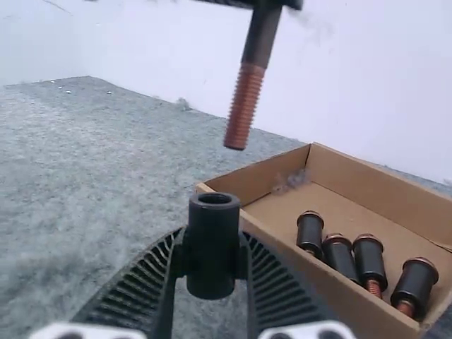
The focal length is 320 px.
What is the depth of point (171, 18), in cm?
53.8
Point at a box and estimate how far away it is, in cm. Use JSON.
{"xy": [395, 198], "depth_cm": 29.5}
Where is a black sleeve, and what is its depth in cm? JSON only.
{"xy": [213, 236], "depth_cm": 11.5}
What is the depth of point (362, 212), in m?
0.31
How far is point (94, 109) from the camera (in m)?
0.52
